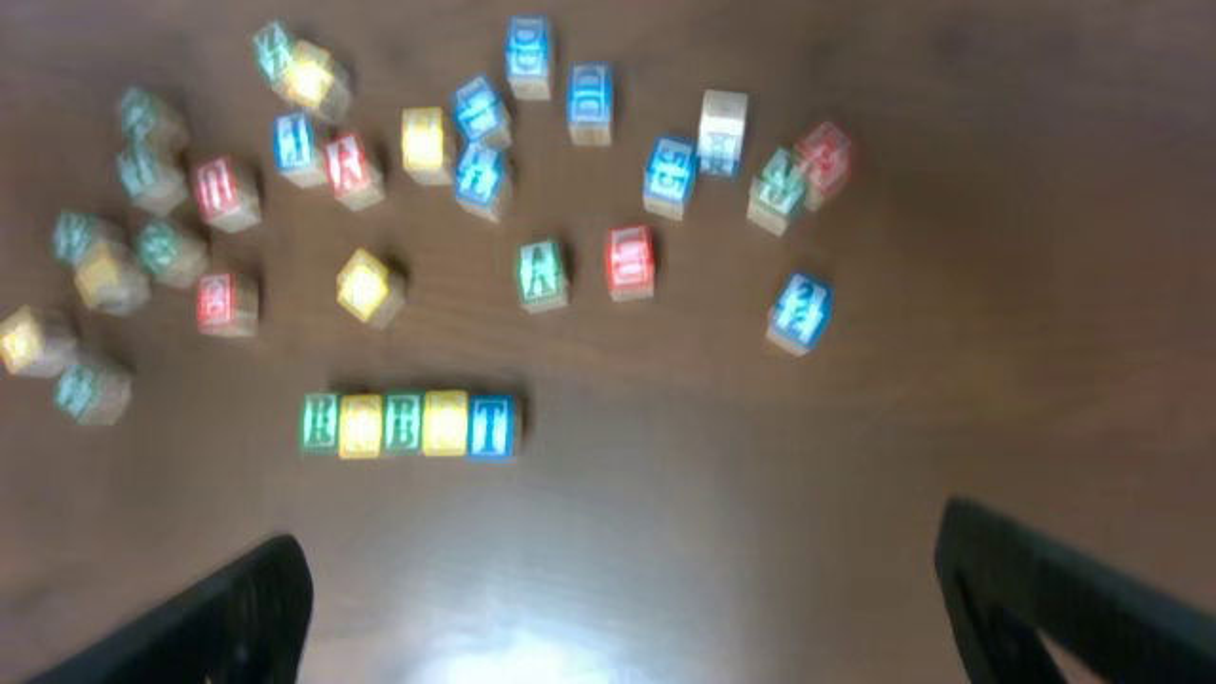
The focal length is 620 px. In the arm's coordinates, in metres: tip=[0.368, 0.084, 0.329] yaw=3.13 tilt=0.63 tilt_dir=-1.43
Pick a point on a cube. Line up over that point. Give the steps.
Cube: at (800, 314)
Spot straight below the gripper: (656, 483)
Error right in the picture: about 0.096 m
Error up in the picture: about 0.109 m
Picture right, in the arm's axes = (cos(yaw), sin(yaw)) = (cos(3.13), sin(3.13)) = (-1.000, 0.012)
Picture up, in the arm's axes = (-sin(yaw), cos(yaw)) = (-0.012, -1.000)
Move = error right * picture right + error up * picture up = 0.096 * (-1.000, 0.012) + 0.109 * (-0.012, -1.000) = (-0.097, -0.108) m
New position = tip + move = (0.368, 0.084) + (-0.097, -0.108) = (0.271, -0.024) m
Distance to move = sqrt((-0.097)^2 + (-0.108)^2) = 0.145 m
Lined up to begin with (within 0.02 m)? 0.145 >= 0.02, so no
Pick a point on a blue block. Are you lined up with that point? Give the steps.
Blue block: at (491, 409)
Spot straight below the gripper: (656, 483)
Error right in the picture: about -0.110 m
Error up in the picture: about 0.049 m
Picture right, in the arm's axes = (cos(yaw), sin(yaw)) = (cos(3.13), sin(3.13)) = (-1.000, 0.012)
Picture up, in the arm's axes = (-sin(yaw), cos(yaw)) = (-0.012, -1.000)
Move = error right * picture right + error up * picture up = -0.110 * (-1.000, 0.012) + 0.049 * (-0.012, -1.000) = (0.109, -0.050) m
New position = tip + move = (0.368, 0.084) + (0.109, -0.050) = (0.477, 0.034) m
Distance to move = sqrt(0.109^2 + (-0.050)^2) = 0.120 m
Lined up (within 0.02 m)? 0.120 >= 0.02, so no
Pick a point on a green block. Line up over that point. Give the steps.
Green block: at (403, 401)
Spot straight below the gripper: (656, 483)
Error right in the picture: about -0.172 m
Error up in the picture: about 0.054 m
Picture right, in the arm's axes = (cos(yaw), sin(yaw)) = (cos(3.13), sin(3.13)) = (-1.000, 0.012)
Picture up, in the arm's axes = (-sin(yaw), cos(yaw)) = (-0.012, -1.000)
Move = error right * picture right + error up * picture up = -0.172 * (-1.000, 0.012) + 0.054 * (-0.012, -1.000) = (0.171, -0.056) m
New position = tip + move = (0.368, 0.084) + (0.171, -0.056) = (0.539, 0.028) m
Distance to move = sqrt(0.171^2 + (-0.056)^2) = 0.180 m
Lined up to begin with (within 0.02 m)? 0.180 >= 0.02, so no
